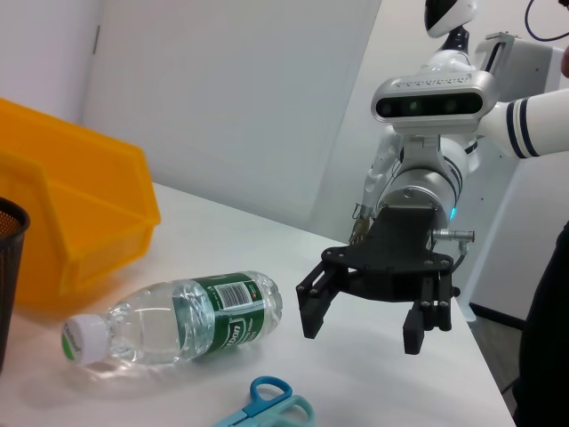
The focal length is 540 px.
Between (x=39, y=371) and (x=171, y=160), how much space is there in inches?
21.12

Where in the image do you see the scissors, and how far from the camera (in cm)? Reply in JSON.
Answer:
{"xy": [268, 405], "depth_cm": 38.1}

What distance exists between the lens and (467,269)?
6.758 feet

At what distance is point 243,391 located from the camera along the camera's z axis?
403 millimetres

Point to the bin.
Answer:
[62,214]

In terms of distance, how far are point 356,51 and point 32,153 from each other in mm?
472

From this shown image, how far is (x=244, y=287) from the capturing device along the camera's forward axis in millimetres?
435

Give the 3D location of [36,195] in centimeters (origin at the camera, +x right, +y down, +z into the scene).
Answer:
(-17.1, -1.5, 38.5)

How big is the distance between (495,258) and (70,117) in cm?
239.3

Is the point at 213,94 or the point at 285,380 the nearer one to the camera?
the point at 285,380

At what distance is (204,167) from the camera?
2.809ft

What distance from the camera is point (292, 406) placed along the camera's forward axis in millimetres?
397

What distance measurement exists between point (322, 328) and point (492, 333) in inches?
93.97

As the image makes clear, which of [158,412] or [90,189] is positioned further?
[90,189]

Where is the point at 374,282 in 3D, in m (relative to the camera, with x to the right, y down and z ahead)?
(0.066, 0.046, 0.375)

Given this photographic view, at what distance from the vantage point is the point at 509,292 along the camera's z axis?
2.764 meters

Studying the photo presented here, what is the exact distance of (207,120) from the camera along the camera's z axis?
0.837 metres

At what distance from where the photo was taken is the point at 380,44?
8.284 ft

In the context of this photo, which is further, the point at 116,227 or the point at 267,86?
the point at 267,86

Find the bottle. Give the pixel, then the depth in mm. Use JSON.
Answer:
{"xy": [179, 318], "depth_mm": 385}
